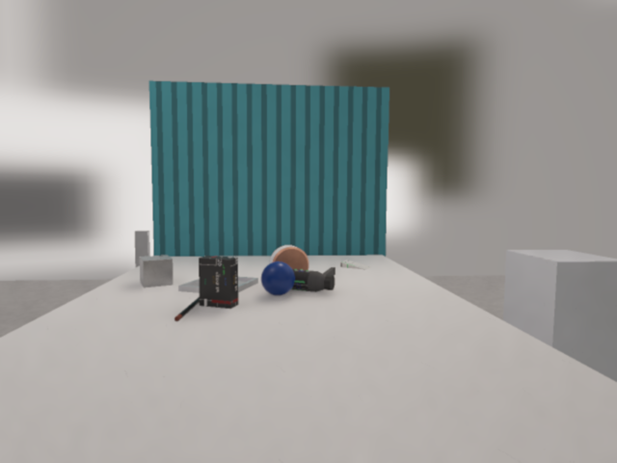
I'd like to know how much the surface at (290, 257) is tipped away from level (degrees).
90°.

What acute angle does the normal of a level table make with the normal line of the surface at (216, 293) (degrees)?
90°.

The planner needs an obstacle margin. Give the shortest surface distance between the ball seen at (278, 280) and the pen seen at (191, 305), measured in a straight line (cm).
11.3cm.

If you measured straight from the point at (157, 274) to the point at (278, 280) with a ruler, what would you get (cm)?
28.6cm.

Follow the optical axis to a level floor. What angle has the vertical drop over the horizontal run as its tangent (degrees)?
5°.

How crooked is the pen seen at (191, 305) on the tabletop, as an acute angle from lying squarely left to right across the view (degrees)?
89°.

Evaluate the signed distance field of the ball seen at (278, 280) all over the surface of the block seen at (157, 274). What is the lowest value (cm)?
21.8cm.

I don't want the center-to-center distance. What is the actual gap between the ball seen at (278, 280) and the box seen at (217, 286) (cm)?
6.7cm.

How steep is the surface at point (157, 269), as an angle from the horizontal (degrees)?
90°.

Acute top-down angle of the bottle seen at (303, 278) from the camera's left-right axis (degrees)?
24°.

